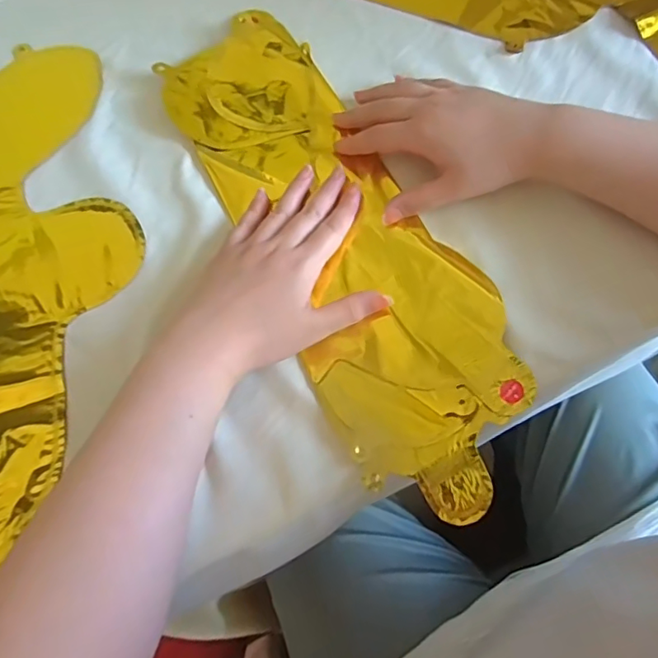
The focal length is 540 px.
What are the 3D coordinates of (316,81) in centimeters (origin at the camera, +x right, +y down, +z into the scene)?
(-0.9, -21.7, 44.9)

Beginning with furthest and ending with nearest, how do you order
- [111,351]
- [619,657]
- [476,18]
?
[476,18] > [111,351] > [619,657]

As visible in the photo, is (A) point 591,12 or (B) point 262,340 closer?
(B) point 262,340

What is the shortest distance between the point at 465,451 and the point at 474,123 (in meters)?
0.221

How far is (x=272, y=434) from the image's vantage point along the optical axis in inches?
14.80

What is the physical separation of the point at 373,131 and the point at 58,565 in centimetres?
33.3

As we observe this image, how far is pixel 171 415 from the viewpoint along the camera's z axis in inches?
13.41

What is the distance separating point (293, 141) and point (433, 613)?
0.458 meters

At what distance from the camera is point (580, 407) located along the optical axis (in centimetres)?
53.1

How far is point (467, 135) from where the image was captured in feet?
1.148

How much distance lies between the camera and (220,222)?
43.0 cm

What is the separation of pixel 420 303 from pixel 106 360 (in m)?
0.223

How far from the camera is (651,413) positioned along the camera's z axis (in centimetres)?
50.8

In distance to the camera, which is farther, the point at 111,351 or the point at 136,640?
the point at 111,351

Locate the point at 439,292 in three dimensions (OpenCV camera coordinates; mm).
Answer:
(81, -28, 373)

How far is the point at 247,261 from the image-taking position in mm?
382

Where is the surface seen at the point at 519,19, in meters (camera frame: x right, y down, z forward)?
(0.171, -0.280, 0.432)

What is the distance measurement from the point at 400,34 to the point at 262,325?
296 mm

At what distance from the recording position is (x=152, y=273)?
0.425m

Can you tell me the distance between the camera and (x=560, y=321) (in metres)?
0.364

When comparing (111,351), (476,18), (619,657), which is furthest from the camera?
(476,18)

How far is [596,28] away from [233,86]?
0.326 m
